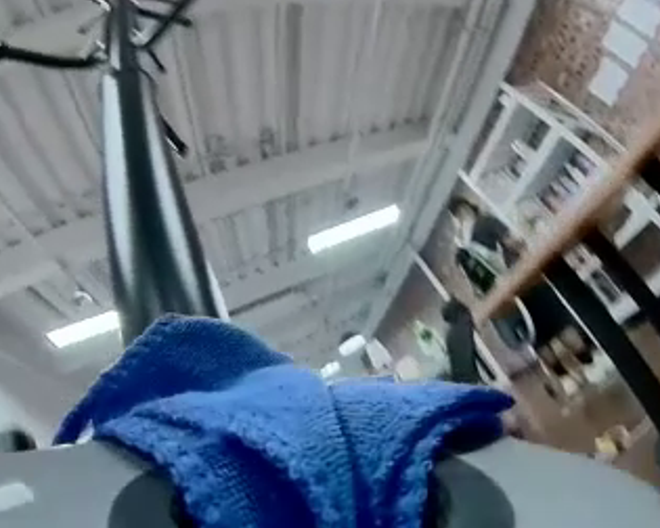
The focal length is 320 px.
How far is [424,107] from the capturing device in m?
3.63

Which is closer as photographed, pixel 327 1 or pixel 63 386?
pixel 327 1

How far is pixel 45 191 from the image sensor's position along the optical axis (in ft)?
6.77

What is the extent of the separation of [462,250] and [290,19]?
227.7 centimetres

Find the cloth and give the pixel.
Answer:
(283, 468)

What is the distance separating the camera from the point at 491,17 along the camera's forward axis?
2.34 meters

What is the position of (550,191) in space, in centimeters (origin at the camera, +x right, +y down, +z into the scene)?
(234.0, -73.8, 292.3)

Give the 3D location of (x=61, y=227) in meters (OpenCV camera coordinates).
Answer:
(-2.470, -0.306, 2.363)

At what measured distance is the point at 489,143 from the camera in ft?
8.75

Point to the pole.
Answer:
[145,218]

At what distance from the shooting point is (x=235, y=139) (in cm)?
272.3

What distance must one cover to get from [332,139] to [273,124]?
0.78m

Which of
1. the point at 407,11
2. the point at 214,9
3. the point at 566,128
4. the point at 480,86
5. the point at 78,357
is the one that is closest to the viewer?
the point at 214,9

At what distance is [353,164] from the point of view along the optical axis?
10.677ft

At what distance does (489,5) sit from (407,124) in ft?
5.58

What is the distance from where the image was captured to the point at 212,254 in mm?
3875

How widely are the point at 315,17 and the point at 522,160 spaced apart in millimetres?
2590

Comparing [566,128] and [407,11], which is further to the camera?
[407,11]

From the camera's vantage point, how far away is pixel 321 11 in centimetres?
211.4
